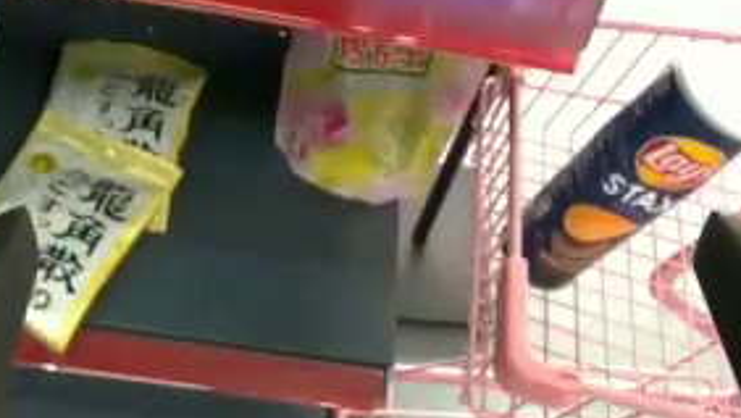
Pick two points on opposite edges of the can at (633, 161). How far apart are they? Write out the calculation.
Physical size ≈ 6.7 cm
Edges: (604, 125), (672, 209)
Size in pixels = √((672 - 604)² + (209 - 125)²) = 108 px
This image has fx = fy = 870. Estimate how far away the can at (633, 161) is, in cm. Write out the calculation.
Depth = focal length × physical size / size in pixels = 870 × 6.7 / 108 = 54.0 cm
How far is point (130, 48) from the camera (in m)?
0.794
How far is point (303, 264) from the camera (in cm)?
72.7
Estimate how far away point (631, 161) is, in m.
0.515
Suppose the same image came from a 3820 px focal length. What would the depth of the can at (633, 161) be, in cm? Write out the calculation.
Depth = focal length × physical size / size in pixels = 3820 × 6.7 / 108 = 237.0 cm
